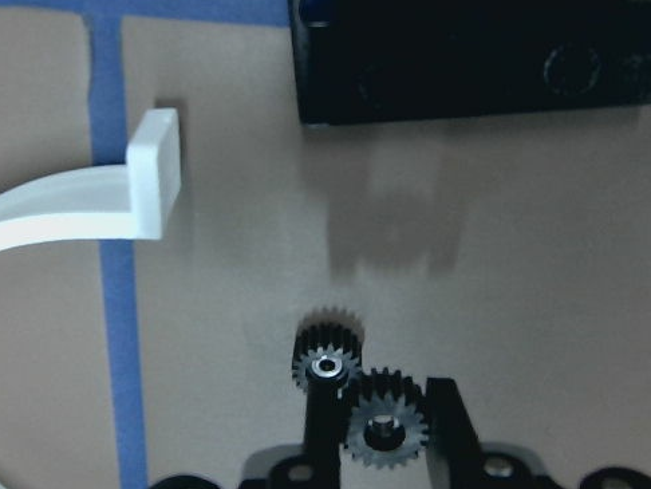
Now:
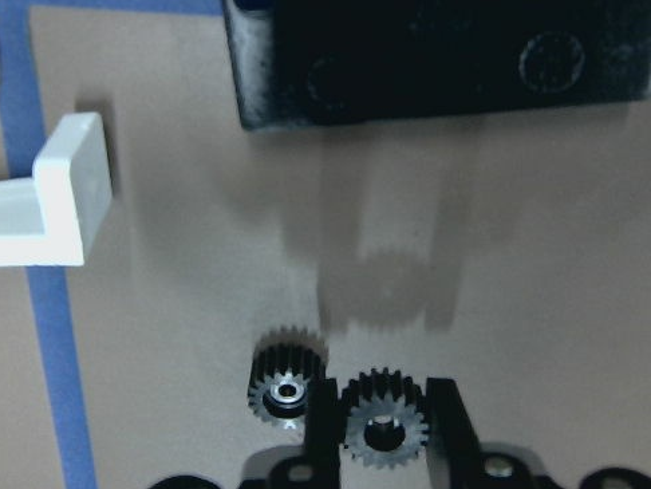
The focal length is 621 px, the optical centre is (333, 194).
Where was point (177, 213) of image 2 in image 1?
[237, 200]
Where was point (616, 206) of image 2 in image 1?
[628, 202]
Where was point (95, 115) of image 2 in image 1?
[174, 111]
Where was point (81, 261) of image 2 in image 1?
[159, 236]
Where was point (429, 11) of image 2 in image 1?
[466, 24]
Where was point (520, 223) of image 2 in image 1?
[541, 215]
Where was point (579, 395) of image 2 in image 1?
[594, 379]
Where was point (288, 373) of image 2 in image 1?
[330, 348]
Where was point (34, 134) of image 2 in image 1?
[116, 127]
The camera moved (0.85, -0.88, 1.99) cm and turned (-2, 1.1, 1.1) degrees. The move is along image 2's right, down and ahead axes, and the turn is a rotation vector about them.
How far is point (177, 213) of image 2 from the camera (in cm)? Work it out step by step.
Same point in image 1: (237, 200)
Lens distortion: small
With the camera's turn undone = (237, 200) rotated by (2, -1.1, -1.1) degrees = (225, 180)
Parallax in x = 225 - 177 = 48 px
Pixels from centre = 225 - 333 = -108 px
Depth = (focal length × move right - pixels from centre × move ahead) / parallax = (621 × 0.85 - (-108) × 1.99) / 48 = (527.85 - (-214.92)) / 48 = 742.77 / 48 = 15.5 cm
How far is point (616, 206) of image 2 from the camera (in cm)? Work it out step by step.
Same point in image 1: (628, 202)
Lens distortion: small
With the camera's turn undone = (628, 202) rotated by (2, -1.1, -1.1) degrees = (613, 175)
Parallax in y = 175 - 206 = -31 px
Pixels from centre = 175 - 194 = -19 px
Depth = (focal length × move down - pixels from centre × move ahead) / parallax = (621 × (-0.88) - (-19) × 1.99) / (-31) = (-546.48 - (-37.81)) / (-31) = -508.67 / (-31) = 16.4 cm
